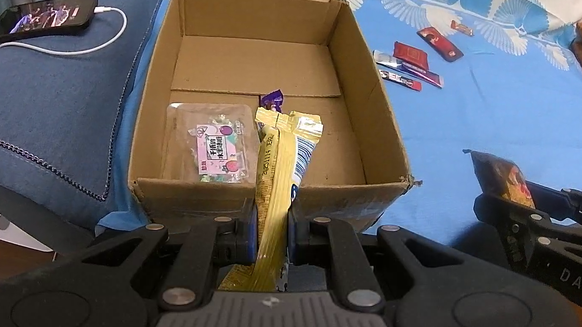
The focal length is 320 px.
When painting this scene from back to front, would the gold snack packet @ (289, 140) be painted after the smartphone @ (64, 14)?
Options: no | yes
yes

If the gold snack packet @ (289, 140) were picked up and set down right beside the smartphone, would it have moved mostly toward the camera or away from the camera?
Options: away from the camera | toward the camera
away from the camera

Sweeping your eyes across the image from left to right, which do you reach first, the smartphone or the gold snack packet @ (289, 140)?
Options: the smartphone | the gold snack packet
the smartphone

